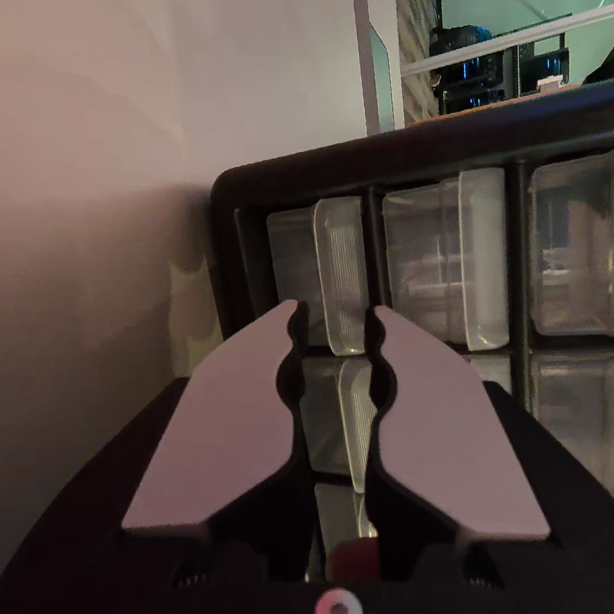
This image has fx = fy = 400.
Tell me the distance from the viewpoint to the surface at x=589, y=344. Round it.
~0.12 m.
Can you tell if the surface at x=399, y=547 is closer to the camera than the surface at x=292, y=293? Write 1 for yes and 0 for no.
1
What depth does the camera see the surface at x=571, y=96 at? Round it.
~0.10 m.
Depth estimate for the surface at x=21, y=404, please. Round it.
~0.10 m.
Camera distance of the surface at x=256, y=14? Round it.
~0.21 m.
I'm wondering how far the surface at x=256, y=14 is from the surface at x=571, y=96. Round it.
~0.17 m.
